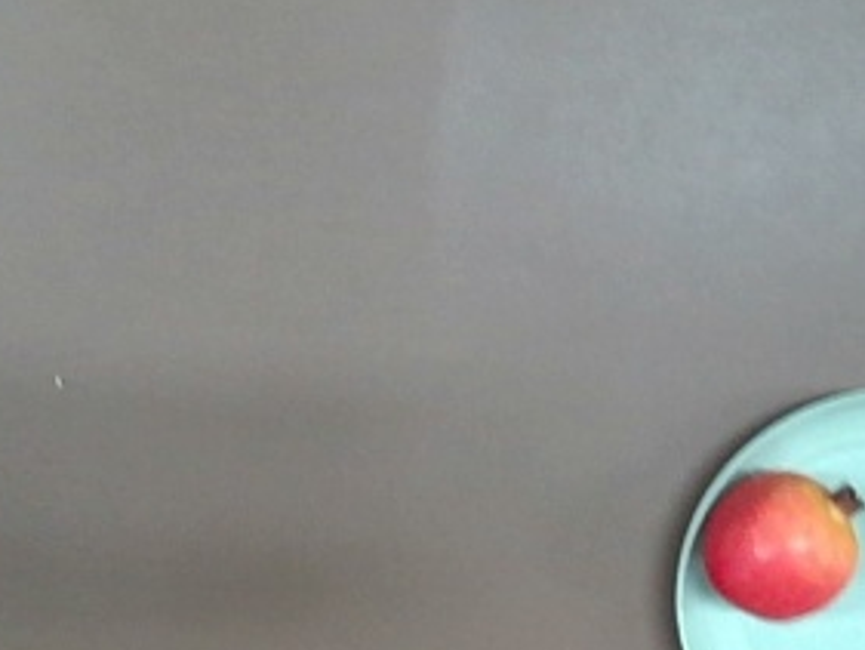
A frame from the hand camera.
### Please tell me the depth of the red fruit as seen from the camera. (in inches)
23.8

### To grasp the red fruit, what opening width is needed, in inches?
3.0

